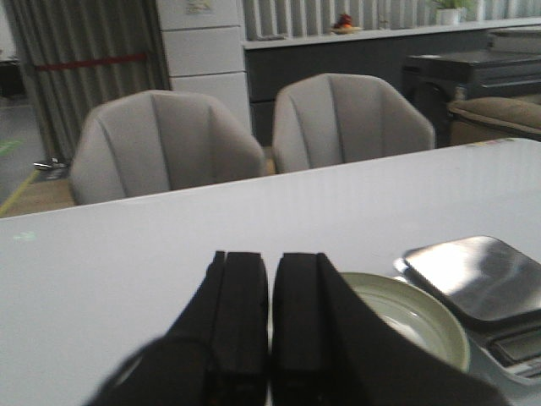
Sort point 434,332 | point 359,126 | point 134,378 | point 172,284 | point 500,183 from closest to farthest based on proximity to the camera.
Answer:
point 134,378 → point 434,332 → point 172,284 → point 500,183 → point 359,126

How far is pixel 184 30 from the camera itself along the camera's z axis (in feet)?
9.937

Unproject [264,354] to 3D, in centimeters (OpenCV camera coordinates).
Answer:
(-0.1, 3.1, 7.6)

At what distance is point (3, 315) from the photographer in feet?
1.719

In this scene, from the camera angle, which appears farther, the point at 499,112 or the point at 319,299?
the point at 499,112

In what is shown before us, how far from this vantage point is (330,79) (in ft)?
4.218

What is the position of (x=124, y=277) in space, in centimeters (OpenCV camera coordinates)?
(-20.5, 13.1, 58.4)

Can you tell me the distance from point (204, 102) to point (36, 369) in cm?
83.9

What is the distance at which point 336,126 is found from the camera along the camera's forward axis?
1277mm

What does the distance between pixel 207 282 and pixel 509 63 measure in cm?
220.4

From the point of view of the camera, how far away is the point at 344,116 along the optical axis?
4.174 ft

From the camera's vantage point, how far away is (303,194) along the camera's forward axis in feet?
2.692

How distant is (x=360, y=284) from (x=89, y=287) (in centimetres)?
36.3

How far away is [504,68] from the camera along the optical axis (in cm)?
192.1

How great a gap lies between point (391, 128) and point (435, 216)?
597 mm

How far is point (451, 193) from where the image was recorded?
77.2 cm

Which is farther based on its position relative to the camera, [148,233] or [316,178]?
[316,178]

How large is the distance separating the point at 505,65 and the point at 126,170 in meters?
1.752

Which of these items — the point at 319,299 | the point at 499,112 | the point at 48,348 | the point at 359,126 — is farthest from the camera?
the point at 499,112

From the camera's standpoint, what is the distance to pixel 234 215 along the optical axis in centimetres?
75.2

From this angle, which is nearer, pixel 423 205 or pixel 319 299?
pixel 319 299

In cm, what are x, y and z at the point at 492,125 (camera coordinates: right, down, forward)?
(90.9, -24.0, 171.7)

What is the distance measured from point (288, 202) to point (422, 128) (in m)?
0.602
